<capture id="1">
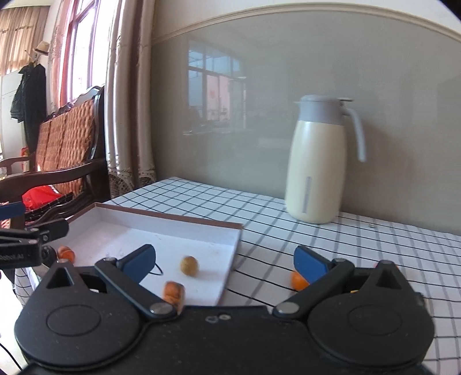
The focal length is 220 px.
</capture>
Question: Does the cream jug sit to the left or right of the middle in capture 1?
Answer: right

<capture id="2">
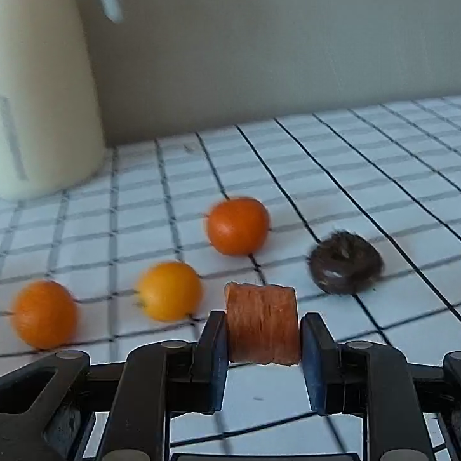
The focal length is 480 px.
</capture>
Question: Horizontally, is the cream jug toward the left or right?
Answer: left

